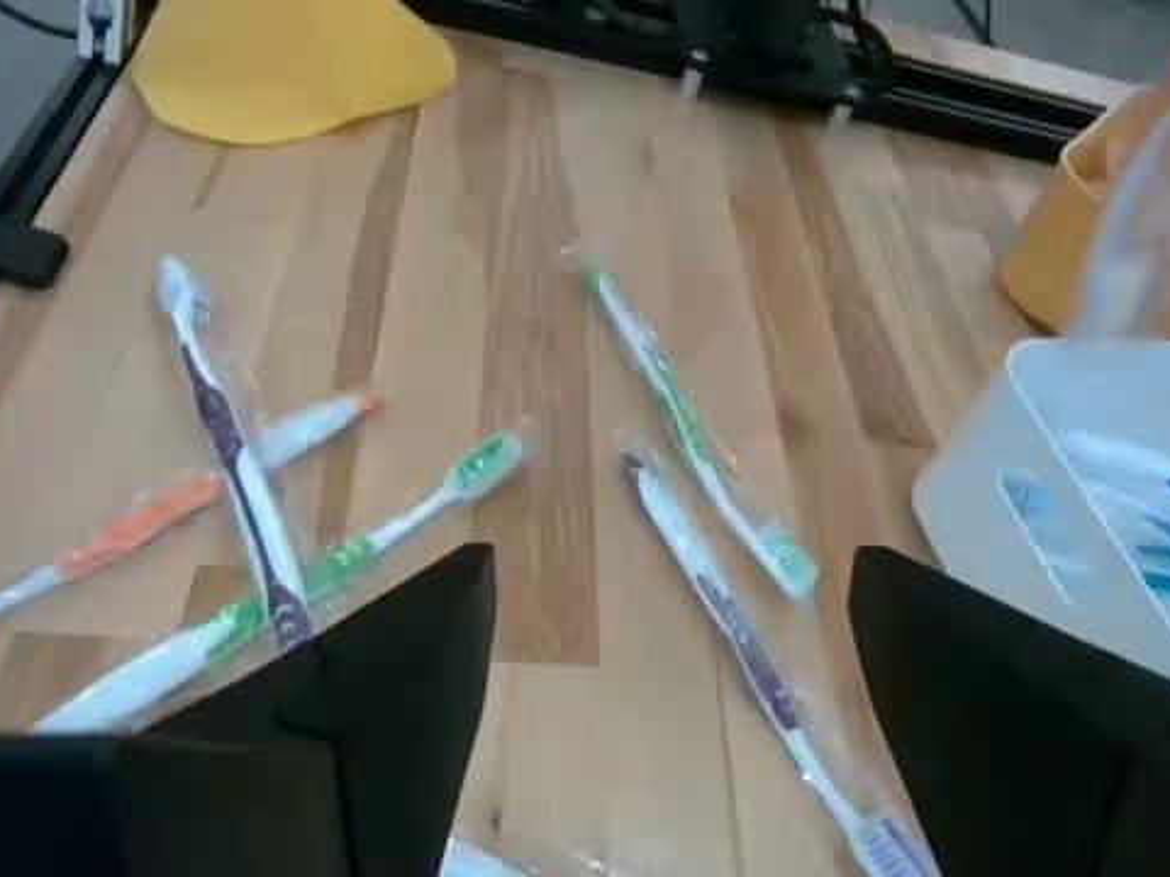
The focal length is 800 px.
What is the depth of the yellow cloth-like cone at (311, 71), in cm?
39.8
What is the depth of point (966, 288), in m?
0.463
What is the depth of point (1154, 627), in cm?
23.9
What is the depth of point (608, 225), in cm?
41.2
